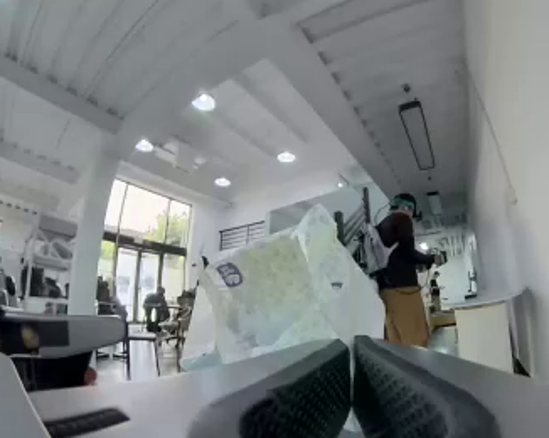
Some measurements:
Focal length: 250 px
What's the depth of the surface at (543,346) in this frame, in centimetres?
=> about 84 centimetres
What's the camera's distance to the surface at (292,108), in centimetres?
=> about 343 centimetres
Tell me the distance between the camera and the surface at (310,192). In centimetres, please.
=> about 548 centimetres
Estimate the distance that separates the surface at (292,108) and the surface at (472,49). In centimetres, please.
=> about 247 centimetres
